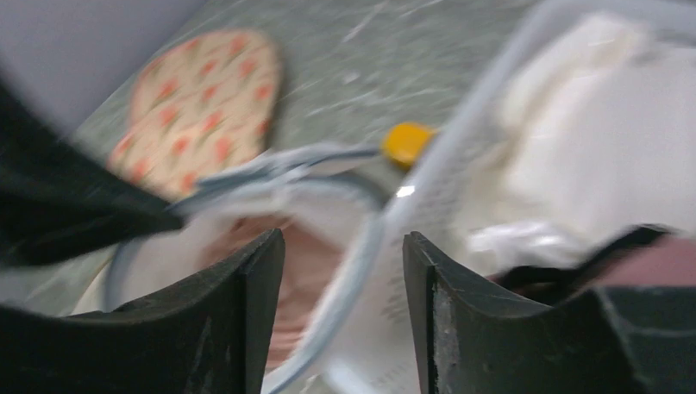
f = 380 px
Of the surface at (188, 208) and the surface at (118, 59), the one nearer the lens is the surface at (188, 208).
